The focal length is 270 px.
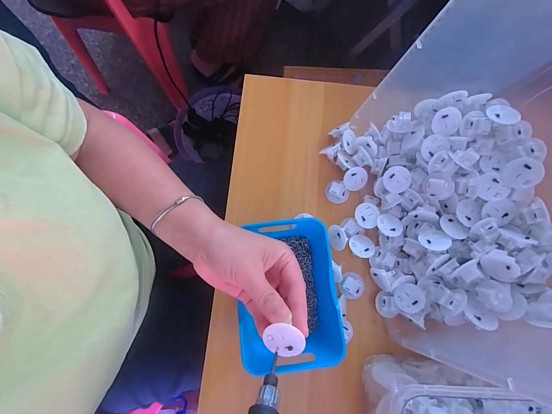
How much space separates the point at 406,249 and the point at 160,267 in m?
0.43

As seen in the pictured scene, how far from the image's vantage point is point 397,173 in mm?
334

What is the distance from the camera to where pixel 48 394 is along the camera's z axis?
0.18m

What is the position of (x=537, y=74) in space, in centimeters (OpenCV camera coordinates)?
(28.9, -14.6, 29.2)

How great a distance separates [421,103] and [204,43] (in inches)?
29.91

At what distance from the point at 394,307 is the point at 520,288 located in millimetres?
133

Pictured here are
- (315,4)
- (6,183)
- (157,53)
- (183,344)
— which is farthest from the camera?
(315,4)

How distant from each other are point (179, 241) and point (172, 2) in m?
0.65

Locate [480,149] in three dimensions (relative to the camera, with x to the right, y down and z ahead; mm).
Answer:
(246, -69, 317)

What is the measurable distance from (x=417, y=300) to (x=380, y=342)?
2.99 inches

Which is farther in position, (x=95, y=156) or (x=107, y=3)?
(x=107, y=3)

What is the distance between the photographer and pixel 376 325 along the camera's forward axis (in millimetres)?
344

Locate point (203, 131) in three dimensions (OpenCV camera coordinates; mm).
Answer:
(-237, -244, 877)

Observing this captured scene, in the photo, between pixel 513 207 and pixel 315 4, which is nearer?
pixel 513 207

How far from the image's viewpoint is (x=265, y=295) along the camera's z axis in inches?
8.47

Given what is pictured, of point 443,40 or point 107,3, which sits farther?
point 107,3

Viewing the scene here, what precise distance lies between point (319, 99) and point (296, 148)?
87mm

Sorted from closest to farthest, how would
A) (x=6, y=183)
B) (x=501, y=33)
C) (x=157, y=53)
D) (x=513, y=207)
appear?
(x=6, y=183) → (x=501, y=33) → (x=513, y=207) → (x=157, y=53)

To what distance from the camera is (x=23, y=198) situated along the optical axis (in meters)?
0.19

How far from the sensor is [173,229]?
0.25 meters

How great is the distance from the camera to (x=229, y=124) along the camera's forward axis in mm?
849

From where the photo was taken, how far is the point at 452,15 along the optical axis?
0.778 feet

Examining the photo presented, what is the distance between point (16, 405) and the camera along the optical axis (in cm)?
16.9
